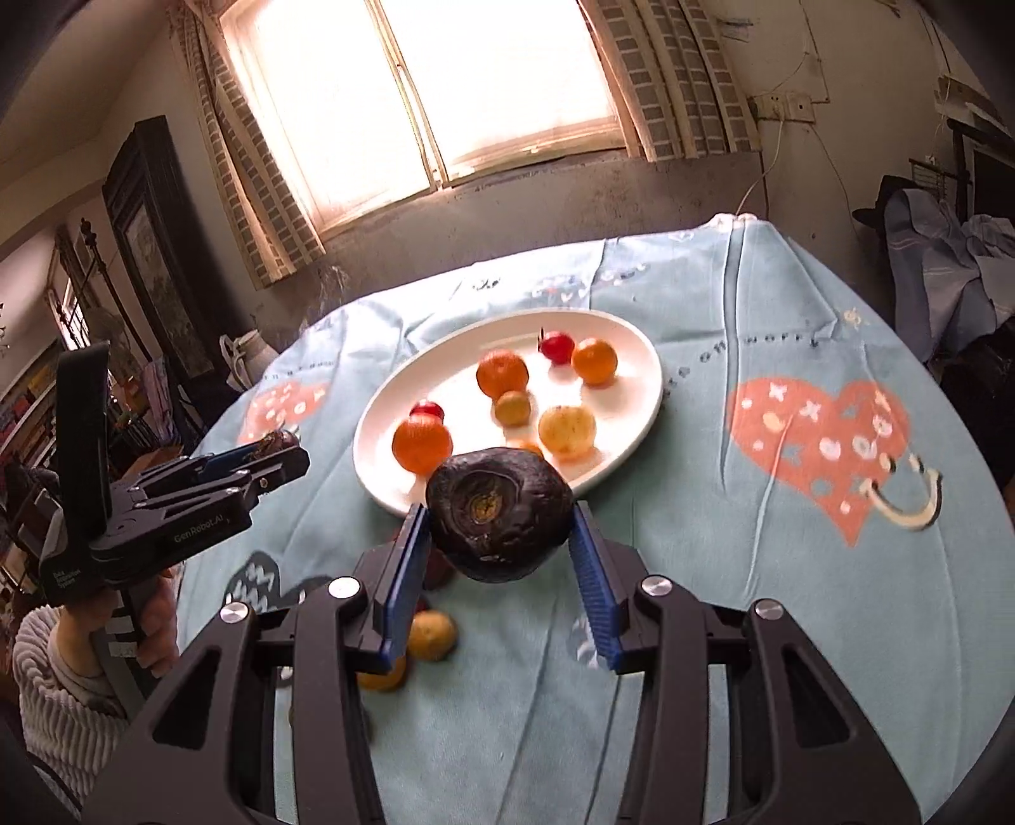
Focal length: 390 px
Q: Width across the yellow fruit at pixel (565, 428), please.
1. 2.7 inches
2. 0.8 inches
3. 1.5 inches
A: 3
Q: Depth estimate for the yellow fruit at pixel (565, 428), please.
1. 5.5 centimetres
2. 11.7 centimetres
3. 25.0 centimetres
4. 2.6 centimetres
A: 3
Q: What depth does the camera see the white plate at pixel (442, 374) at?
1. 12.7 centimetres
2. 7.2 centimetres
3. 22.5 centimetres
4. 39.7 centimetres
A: 4
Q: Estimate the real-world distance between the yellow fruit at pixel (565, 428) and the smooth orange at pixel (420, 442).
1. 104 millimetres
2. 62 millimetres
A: 1
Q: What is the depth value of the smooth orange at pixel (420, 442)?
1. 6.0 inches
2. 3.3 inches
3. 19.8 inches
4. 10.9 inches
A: 4
